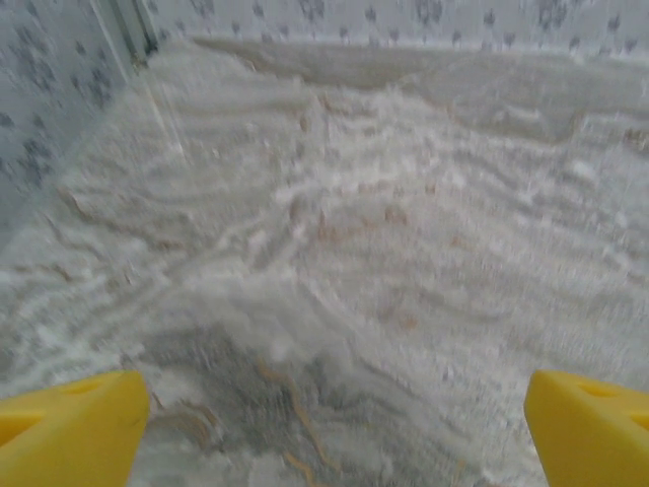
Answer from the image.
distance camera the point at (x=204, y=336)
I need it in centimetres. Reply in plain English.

Looking through the camera, the point at (x=204, y=336) is about 20.4 centimetres away.

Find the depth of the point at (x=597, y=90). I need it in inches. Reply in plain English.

The distance from the camera to the point at (x=597, y=90) is 13.2 inches.

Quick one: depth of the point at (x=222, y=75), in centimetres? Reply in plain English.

The point at (x=222, y=75) sits 36.1 centimetres from the camera.

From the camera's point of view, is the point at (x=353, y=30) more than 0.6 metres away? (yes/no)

no

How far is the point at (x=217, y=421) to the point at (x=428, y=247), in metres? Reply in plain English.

Between the point at (x=217, y=421) and the point at (x=428, y=247), the distance is 0.146 metres.

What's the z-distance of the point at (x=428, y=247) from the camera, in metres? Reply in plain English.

Relative to the camera, the point at (x=428, y=247) sits at a depth of 0.236 metres.

